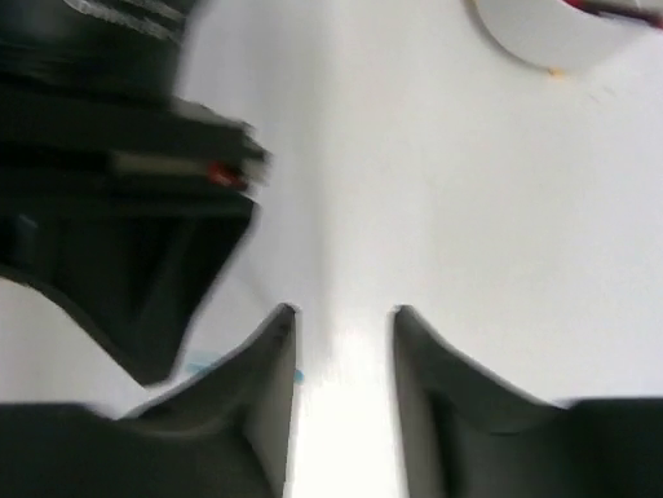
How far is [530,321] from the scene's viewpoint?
15.10 inches

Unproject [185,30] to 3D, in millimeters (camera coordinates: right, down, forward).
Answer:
(-35, -52, 121)

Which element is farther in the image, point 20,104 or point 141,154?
point 141,154

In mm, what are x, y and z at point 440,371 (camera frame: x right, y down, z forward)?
(20, 23, 95)

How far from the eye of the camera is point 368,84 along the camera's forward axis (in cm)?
39.1

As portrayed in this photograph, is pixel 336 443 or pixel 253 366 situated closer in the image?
pixel 253 366

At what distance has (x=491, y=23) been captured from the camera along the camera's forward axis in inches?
14.53

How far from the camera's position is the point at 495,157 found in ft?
1.291

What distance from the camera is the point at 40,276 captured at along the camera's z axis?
119mm

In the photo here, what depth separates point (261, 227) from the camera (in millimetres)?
374

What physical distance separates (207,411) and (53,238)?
6.9 centimetres

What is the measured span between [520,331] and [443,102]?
18.7 centimetres

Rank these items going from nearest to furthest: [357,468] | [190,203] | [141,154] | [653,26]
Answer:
[141,154], [190,203], [653,26], [357,468]

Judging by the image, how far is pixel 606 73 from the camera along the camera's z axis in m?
0.408

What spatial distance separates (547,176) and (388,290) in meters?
0.157

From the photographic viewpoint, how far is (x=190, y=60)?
0.383 m

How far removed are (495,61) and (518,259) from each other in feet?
0.526

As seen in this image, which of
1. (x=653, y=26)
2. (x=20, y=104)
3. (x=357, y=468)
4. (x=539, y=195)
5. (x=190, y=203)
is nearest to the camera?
(x=20, y=104)

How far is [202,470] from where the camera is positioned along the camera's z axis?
6.5 cm

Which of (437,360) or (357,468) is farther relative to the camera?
(357,468)

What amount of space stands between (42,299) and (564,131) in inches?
16.22

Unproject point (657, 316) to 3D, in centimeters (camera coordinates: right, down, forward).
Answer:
(25.9, 5.4, 39.2)

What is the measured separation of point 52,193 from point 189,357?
0.897 ft
